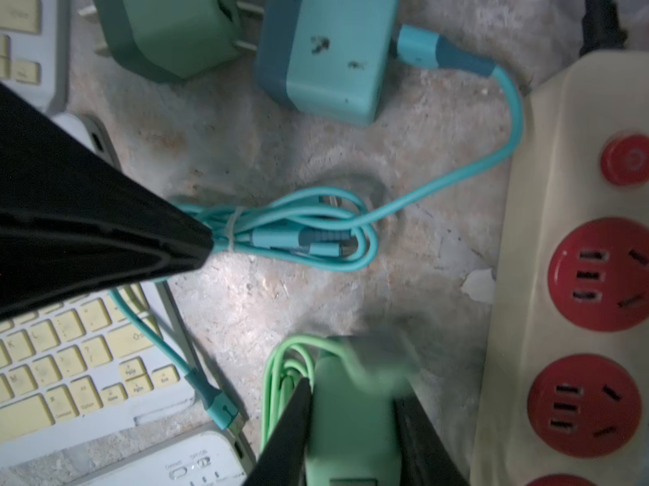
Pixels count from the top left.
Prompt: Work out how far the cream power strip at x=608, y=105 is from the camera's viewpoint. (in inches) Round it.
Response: 3 in

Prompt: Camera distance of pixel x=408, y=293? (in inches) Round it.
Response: 5 in

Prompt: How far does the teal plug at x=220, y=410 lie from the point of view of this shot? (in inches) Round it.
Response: 6 in

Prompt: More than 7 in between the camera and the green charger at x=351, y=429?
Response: no

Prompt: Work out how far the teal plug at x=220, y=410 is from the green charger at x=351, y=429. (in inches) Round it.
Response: 4 in

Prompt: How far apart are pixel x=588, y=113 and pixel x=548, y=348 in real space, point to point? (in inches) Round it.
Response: 3 in

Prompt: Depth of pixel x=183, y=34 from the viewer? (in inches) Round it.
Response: 4 in

